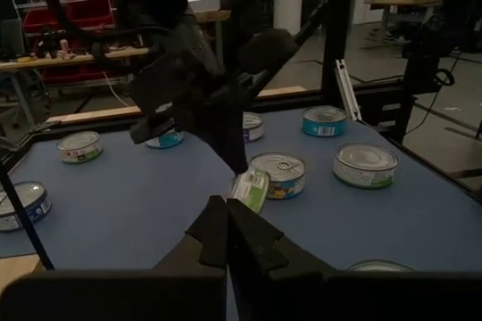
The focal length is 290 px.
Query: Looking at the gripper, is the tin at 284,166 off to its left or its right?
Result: right
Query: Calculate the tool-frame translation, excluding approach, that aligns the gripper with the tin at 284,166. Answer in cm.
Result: right: 10.8 cm and down: 9.4 cm
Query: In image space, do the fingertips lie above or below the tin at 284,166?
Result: below
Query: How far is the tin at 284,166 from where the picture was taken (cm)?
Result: approximately 42.6 cm
